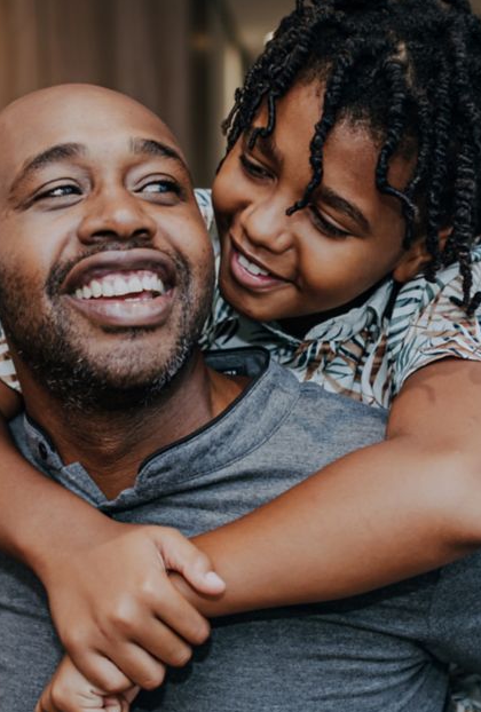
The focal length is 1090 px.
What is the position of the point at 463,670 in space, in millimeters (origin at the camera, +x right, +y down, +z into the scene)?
(225, 317, 1088)

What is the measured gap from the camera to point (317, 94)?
3.91 feet

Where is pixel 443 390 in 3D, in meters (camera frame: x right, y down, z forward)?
(0.18, 0.03, 1.00)

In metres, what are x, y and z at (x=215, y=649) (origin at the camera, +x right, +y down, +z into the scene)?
(-0.02, 0.27, 0.99)

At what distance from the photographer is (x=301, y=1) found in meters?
1.34

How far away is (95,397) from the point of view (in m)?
1.07

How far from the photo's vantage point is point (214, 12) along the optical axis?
3708mm

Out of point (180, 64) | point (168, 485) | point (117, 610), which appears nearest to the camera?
point (117, 610)

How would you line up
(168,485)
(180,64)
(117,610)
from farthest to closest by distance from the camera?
(180,64)
(168,485)
(117,610)

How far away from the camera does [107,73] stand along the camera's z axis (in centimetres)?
313

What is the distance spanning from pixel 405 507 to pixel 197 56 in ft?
8.42

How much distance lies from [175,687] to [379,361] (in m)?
0.45

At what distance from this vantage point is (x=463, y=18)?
3.98 ft

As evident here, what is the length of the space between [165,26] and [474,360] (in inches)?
90.7

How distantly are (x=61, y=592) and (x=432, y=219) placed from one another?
1.88 ft

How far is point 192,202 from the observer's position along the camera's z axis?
3.86 ft

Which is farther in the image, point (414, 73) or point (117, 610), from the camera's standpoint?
point (414, 73)

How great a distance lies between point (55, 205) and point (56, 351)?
16cm

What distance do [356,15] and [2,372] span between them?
0.57 metres

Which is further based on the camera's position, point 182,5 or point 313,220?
point 182,5

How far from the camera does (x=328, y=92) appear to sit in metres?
1.16

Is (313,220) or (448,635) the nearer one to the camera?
(448,635)

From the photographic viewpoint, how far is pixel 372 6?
1239 millimetres
